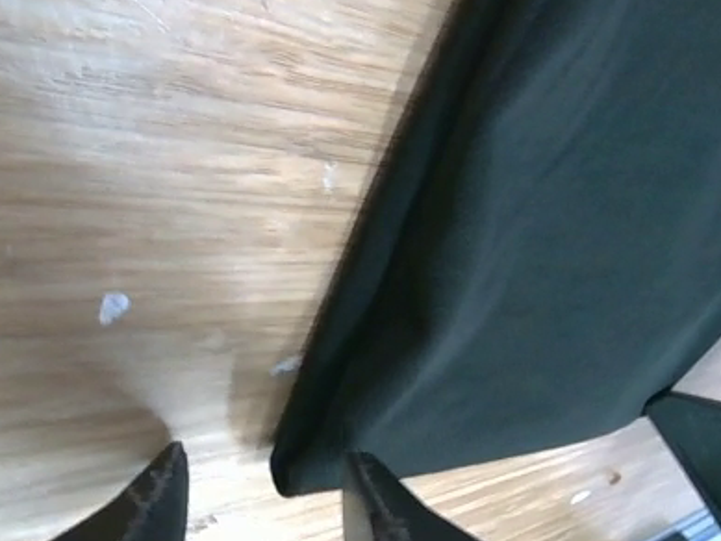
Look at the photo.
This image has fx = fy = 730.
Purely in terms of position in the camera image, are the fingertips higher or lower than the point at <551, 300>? In the camera image, the fingertips appear lower than the point at <551, 300>.
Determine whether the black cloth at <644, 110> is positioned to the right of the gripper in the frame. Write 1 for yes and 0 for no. 1
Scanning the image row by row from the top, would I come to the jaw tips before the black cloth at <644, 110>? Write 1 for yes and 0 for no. 0.
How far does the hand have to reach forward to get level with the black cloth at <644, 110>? Around 0.077m forward.
